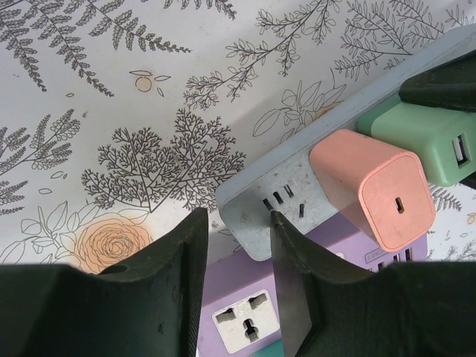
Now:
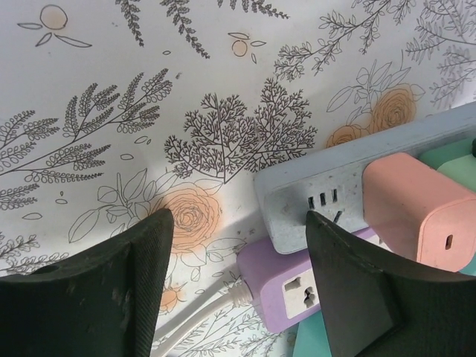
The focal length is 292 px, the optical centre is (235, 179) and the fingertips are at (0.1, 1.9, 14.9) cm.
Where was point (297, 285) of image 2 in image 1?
[232, 316]
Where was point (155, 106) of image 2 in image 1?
[66, 144]
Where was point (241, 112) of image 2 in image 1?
[156, 143]
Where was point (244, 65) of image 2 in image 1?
[151, 99]
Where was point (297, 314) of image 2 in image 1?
[240, 349]
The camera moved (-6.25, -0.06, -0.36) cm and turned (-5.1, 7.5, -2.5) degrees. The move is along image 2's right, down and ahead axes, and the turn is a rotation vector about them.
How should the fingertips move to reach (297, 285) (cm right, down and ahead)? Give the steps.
Match in image 1: (232, 316)
Lens distortion: small
Corrected for the turn = (232, 316) rotated by (5.1, -7.5, 2.5) degrees = (189, 286)
Disparity in x = 189 - 297 = -108 px
Pixels from centre = 189 - 235 = -46 px
Depth = (focal length · move right - pixels from centre · move ahead) / disparity = (292 · (-6.25) - (-46) · (-0.36)) / (-108) = (-1825 - 16.56) / (-108) = -1841.56 / (-108) = 17.1 cm
Right of the camera = (x - centre x) · depth / focal length = (297 - 235) · 17.1 / 292 = 3.6 cm
Down from the camera = (y - centre y) · depth / focal length = (285 - 179) · 17.1 / 292 = 6.2 cm
From the fingertips = (right, down, depth) - fingertips = (3.6, 6.2, 17.1) - (0.1, 1.9, 14.9) = (3.5, 4.3, 2.2) cm
If I closed now, would that point be between the fingertips? no
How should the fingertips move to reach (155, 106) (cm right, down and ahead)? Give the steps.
Match in image 1: (66, 144)
Lens distortion: small
Corrected for the turn = (66, 144) rotated by (5.1, -7.5, 2.5) degrees = (9, 104)
Disparity in x = 9 - 155 = -146 px
Pixels from centre = 9 - 235 = -226 px
Depth = (focal length · move right - pixels from centre · move ahead) / disparity = (292 · (-6.25) - (-226) · (-0.36)) / (-146) = (-1825 - 81.36) / (-146) = -1906.36 / (-146) = 13.1 cm
Right of the camera = (x - centre x) · depth / focal length = (155 - 235) · 13.1 / 292 = -3.6 cm
Down from the camera = (y - centre y) · depth / focal length = (106 - 179) · 13.1 / 292 = -3.3 cm
From the fingertips = (right, down, depth) - fingertips = (-3.6, -3.3, 13.1) - (0.1, 1.9, 14.9) = (-3.7, -5.2, -1.8) cm
If I closed now, would that point be between the fingertips? no
